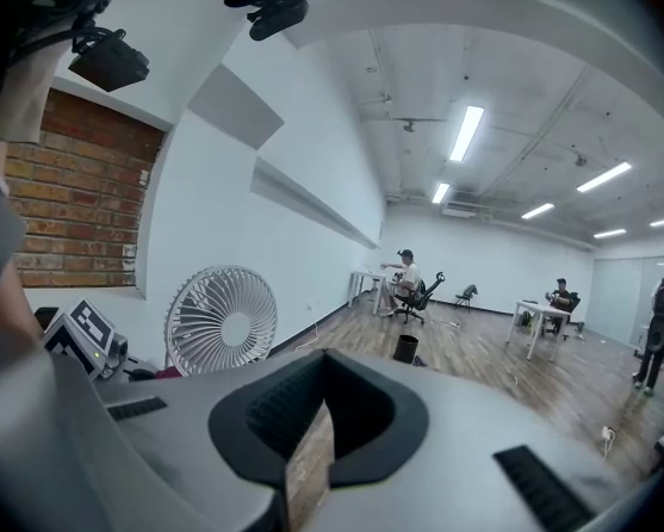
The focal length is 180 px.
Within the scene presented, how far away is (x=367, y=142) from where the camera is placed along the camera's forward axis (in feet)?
8.505

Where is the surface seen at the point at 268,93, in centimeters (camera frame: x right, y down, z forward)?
(-28.0, -78.1, 58.7)

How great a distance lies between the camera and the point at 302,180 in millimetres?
1226

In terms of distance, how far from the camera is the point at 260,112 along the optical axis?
0.589m

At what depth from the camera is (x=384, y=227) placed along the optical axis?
204.14 inches

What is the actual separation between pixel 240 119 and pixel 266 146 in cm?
28.1

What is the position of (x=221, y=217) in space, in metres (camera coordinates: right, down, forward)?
(-0.477, -0.206, 0.681)

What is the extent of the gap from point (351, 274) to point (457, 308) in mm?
3525

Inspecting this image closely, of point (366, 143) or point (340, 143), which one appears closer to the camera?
point (340, 143)

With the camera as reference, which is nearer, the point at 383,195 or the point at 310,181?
the point at 310,181

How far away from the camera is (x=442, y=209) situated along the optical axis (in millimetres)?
4532

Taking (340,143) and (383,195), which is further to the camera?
(383,195)

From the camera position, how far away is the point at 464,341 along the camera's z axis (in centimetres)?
235.7

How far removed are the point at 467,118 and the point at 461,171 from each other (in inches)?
84.27

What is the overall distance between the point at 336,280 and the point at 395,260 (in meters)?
2.908

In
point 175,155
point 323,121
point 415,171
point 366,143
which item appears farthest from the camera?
point 415,171

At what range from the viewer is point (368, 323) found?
2.748 metres

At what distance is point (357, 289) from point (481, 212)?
4053 mm

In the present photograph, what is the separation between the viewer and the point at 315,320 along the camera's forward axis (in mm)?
2231

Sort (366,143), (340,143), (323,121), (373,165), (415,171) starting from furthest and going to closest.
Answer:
(415,171) > (373,165) > (366,143) > (340,143) > (323,121)

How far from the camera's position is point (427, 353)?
6.436 feet

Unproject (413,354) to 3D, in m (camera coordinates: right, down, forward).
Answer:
(0.864, 0.947, 1.735)

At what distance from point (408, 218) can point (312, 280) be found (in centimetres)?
416.4
